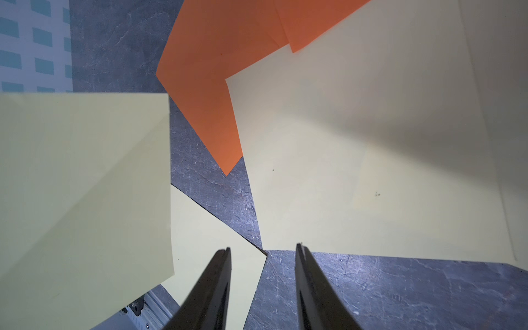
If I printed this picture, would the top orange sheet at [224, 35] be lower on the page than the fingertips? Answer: no
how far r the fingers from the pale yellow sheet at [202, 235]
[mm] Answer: 199
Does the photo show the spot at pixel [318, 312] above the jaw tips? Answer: no
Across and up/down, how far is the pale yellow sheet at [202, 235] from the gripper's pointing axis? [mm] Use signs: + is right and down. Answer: (-85, 123)
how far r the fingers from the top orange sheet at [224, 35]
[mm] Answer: 222
